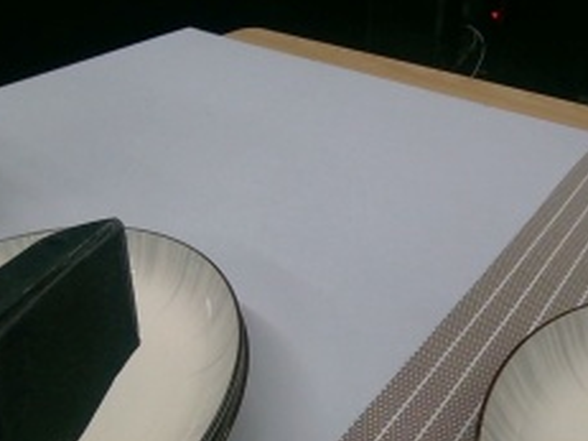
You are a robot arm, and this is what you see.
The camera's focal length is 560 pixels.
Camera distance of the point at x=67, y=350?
74 mm
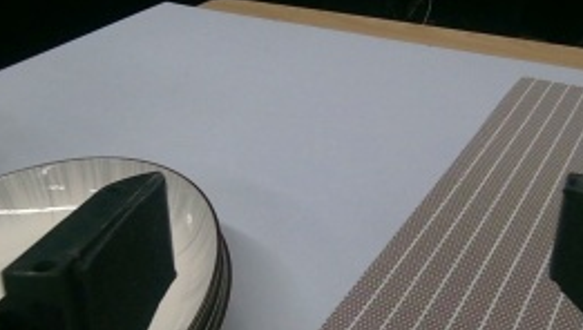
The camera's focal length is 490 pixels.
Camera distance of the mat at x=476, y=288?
226 mm
